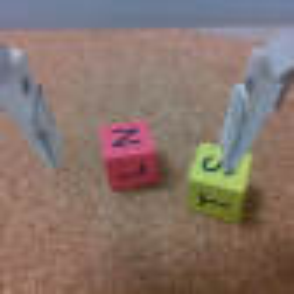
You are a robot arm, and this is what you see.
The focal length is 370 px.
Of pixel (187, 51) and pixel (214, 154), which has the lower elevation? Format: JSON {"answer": "pixel (187, 51)"}
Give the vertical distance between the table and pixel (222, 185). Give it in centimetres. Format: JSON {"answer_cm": 3.4}
